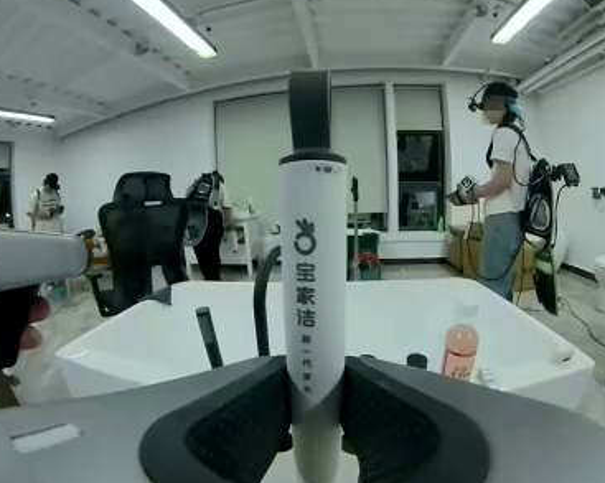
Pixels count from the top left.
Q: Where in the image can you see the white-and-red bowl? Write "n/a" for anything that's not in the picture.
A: n/a
Q: Distance from the surface at (x=449, y=322) to the surface at (x=437, y=271)?
A: 7.7ft
Q: What's the spatial distance between the surface at (x=320, y=43) and the small pinkish bottle at pixel (x=459, y=350)? Write "n/a" for anything that's not in the picture.
A: 10.8ft
